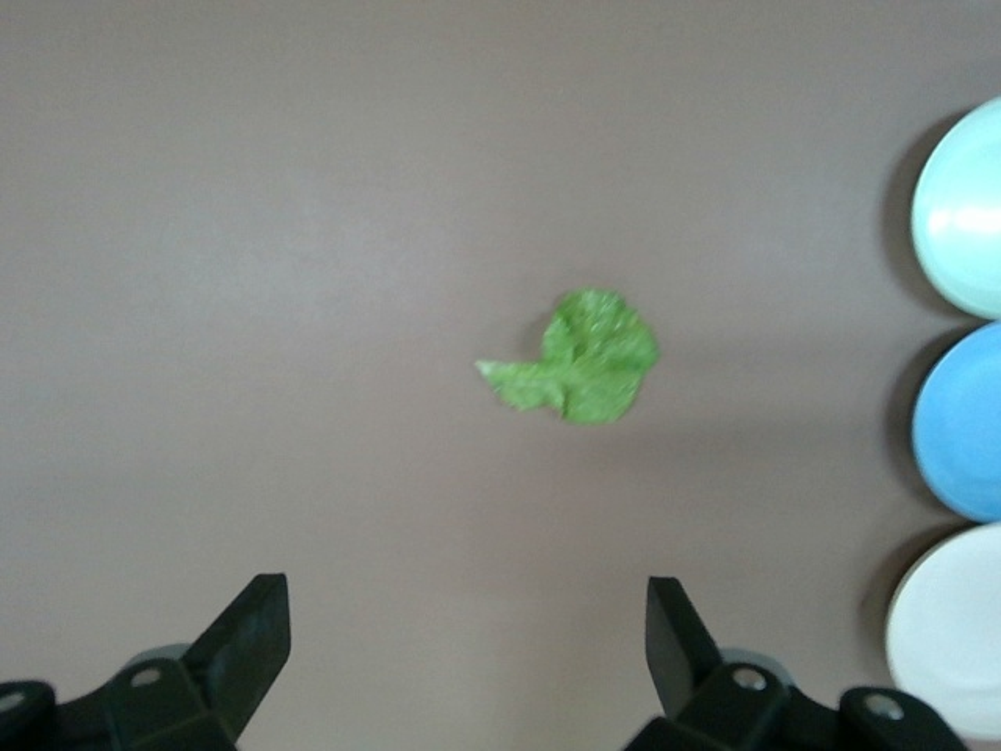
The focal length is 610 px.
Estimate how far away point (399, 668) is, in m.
0.641
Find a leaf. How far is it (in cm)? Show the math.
Location: (599, 348)
Edges: (522, 409), (640, 320)
Apparent span = √((640 − 522)² + (409 − 320)²) = 148 px
Real span ≈ 14.3 cm
Depth = focal length × real span ÷ apparent span = 610 × 14.3 ÷ 148 = 58.9 cm
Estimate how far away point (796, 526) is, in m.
0.612
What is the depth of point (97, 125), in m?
0.570
